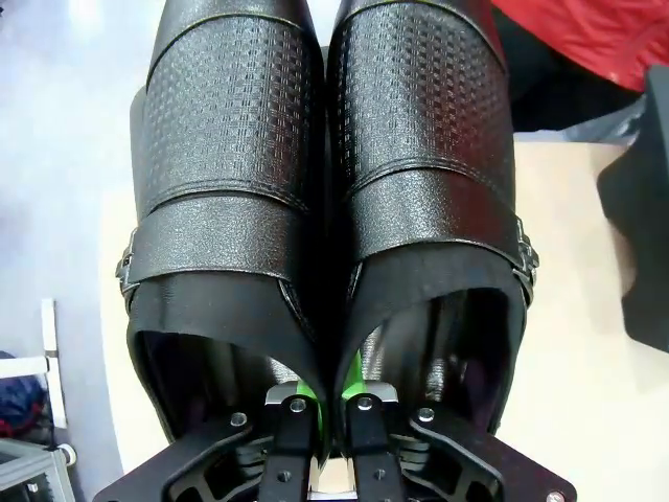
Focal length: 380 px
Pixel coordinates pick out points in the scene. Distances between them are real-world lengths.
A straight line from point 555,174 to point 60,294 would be one hundred sixty centimetres long.
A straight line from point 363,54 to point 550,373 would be twenty-nine centimetres long.
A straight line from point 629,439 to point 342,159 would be forty centimetres long.
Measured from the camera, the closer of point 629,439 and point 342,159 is point 342,159.
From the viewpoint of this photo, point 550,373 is twenty-eight centimetres away.
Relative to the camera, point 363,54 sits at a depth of twelve centimetres.
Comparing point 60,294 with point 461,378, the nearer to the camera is point 461,378.
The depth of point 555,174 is thirty-one centimetres.
